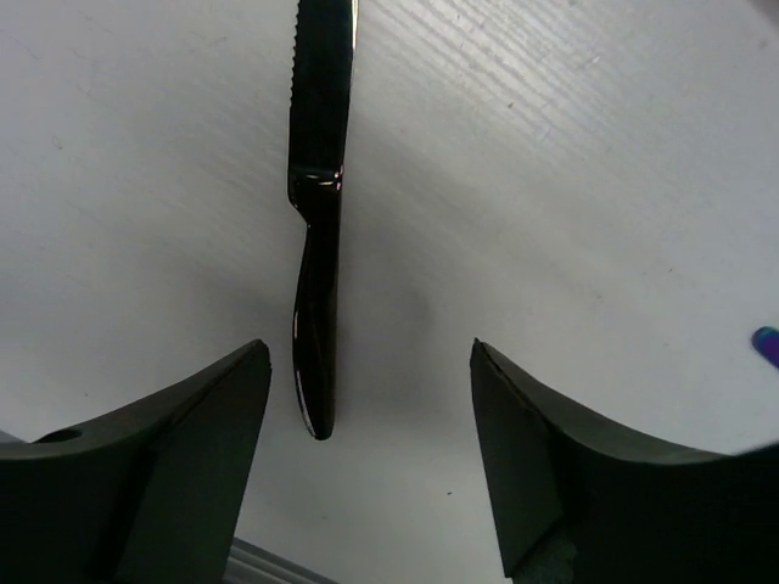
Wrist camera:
The black knife lies to the gripper's left.
Along where the gripper points, the separation between its tips and the black knife is 7.6 cm.
